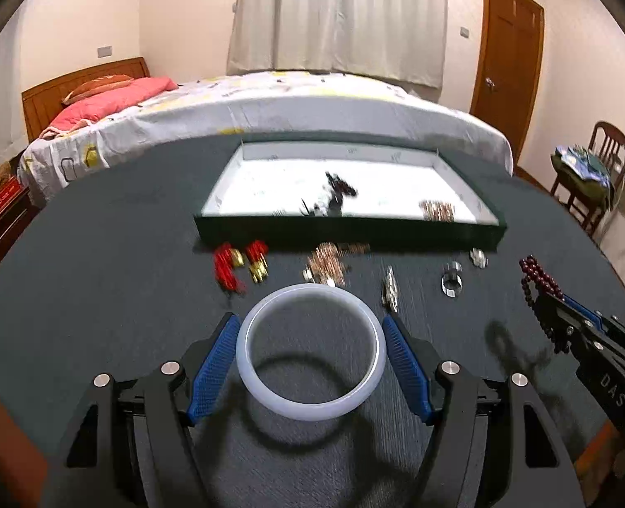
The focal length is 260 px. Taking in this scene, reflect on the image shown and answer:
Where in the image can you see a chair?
(583, 186)

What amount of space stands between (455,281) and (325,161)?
0.874 ft

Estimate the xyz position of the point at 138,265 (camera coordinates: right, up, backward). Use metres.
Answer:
(-0.172, -0.011, -0.209)

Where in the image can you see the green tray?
(349,233)

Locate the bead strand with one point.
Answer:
(539,276)

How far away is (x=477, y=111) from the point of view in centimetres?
167.8

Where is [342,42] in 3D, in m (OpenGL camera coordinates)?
(0.218, 1.550, -1.386)

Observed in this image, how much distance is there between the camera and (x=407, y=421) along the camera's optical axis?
0.404ft

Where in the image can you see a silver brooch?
[390,285]

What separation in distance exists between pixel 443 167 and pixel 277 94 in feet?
1.537

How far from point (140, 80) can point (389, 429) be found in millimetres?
1859

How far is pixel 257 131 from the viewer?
23.24 inches

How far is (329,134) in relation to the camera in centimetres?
55.6

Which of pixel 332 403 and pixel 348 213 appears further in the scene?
pixel 348 213

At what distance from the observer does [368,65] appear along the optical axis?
147.8 centimetres

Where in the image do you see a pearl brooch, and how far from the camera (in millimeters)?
(479,256), 225 millimeters

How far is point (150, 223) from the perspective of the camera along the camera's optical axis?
0.846 feet

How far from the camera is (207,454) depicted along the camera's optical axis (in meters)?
0.104

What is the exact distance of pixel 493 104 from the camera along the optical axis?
62.70 inches

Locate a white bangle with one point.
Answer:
(312, 410)

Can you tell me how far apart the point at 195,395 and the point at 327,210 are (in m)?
0.239

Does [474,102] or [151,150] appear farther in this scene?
[474,102]

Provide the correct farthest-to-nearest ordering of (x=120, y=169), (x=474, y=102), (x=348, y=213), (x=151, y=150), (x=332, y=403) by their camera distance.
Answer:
(x=474, y=102) > (x=151, y=150) > (x=120, y=169) > (x=348, y=213) > (x=332, y=403)
